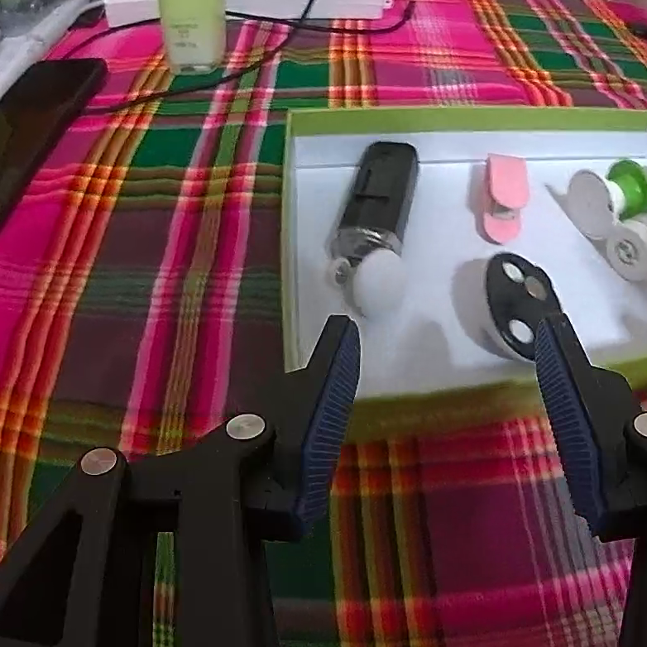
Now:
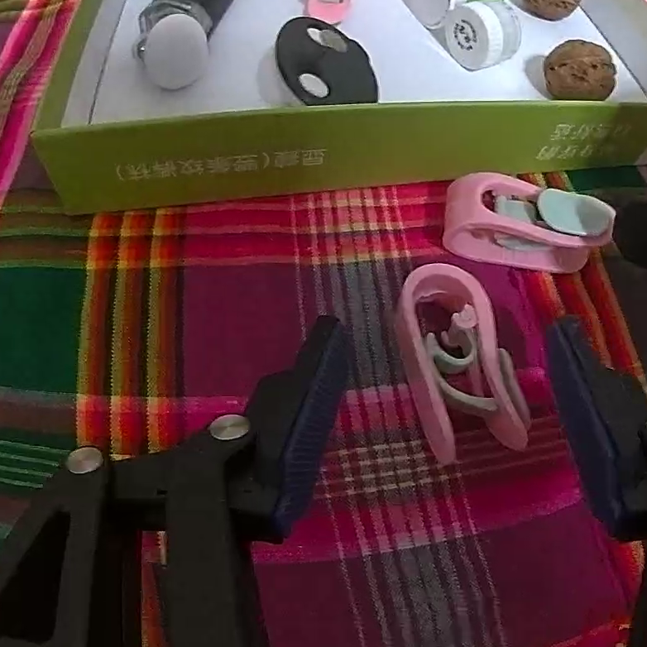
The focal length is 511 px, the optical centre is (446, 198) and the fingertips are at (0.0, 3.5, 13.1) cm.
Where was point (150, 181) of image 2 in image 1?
[394, 427]
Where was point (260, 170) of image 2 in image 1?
[488, 412]
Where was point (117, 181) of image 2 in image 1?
[365, 430]
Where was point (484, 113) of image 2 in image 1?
out of view
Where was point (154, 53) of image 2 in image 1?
[367, 295]
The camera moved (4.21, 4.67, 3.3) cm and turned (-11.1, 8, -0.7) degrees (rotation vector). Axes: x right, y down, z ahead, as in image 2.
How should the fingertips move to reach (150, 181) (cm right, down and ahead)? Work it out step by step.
In image 1: (394, 427)
Lens distortion: too large to triangulate
Estimated depth ≈ 12.3 cm
Right of the camera ≈ -8.1 cm
Down from the camera ≈ -0.5 cm
From the fingertips = (right, down, depth) - fingertips = (-8.1, -0.5, 12.3) - (0.0, 3.5, 13.1) = (-8.1, -4.0, -0.8) cm
Would the fingertips close on that exact spot? no
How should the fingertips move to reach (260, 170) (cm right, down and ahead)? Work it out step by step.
In image 1: (488, 412)
Lens distortion: too large to triangulate
Estimated depth ≈ 13.5 cm
Right of the camera ≈ -5.2 cm
Down from the camera ≈ -0.8 cm
From the fingertips = (right, down, depth) - fingertips = (-5.2, -0.8, 13.5) - (0.0, 3.5, 13.1) = (-5.2, -4.3, 0.4) cm
Would the fingertips close on that exact spot? no
